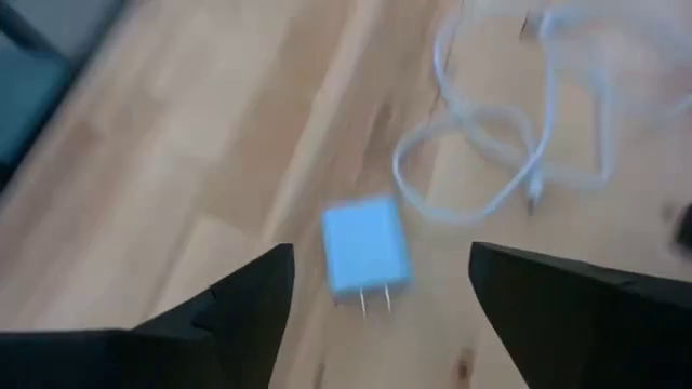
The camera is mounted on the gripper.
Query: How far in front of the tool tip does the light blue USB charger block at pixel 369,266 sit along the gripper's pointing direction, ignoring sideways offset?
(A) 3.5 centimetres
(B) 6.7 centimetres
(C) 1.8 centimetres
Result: B
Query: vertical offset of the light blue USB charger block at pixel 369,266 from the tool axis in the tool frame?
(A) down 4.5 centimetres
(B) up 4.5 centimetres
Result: A
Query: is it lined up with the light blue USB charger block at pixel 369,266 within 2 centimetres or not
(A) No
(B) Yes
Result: A
